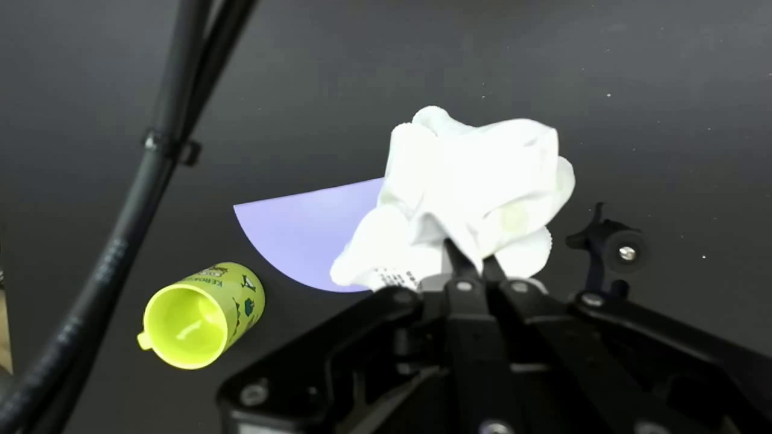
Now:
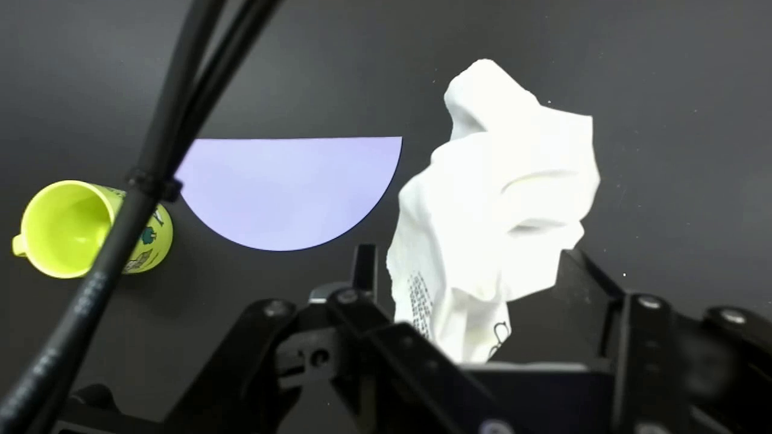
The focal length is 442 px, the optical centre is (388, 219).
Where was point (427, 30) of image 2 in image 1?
[466, 42]
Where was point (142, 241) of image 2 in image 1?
[245, 312]
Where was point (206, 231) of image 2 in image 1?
[290, 282]
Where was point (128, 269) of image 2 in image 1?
[237, 336]
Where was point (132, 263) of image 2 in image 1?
[242, 334]
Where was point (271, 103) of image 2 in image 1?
[324, 152]
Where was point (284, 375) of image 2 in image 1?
on the gripper
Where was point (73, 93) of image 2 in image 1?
[133, 177]
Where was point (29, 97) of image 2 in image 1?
[94, 189]
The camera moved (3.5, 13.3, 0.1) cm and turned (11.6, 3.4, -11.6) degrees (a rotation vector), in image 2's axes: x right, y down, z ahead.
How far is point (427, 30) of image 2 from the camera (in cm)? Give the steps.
Match in image 1: (466, 42)
Lens distortion: small
Without the rotation = (466, 42) rotated by (-11.6, -3.4, 11.6) degrees = (459, 155)
Disparity in y = 155 - 30 = 125 px
Pixels from centre = 155 - 219 = -64 px
Depth = (focal length × move down - pixels from centre × move ahead) / disparity = (442 × 13.3 - (-64) × 0.1) / 125 = (5878.6 - (-6.4)) / 125 = 5885 / 125 = 47.1 cm
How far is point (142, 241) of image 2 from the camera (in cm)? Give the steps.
Match in image 1: (245, 312)
Lens distortion: small
Without the rotation = (245, 312) rotated by (-11.6, -3.4, 11.6) degrees = (179, 377)
Disparity in y = 377 - 241 = 136 px
Pixels from centre = 377 - 219 = 158 px
Depth = (focal length × move down - pixels from centre × move ahead) / disparity = (442 × 13.3 - 158 × 0.1) / 136 = (5878.6 - 15.8) / 136 = 5862.8 / 136 = 43.1 cm
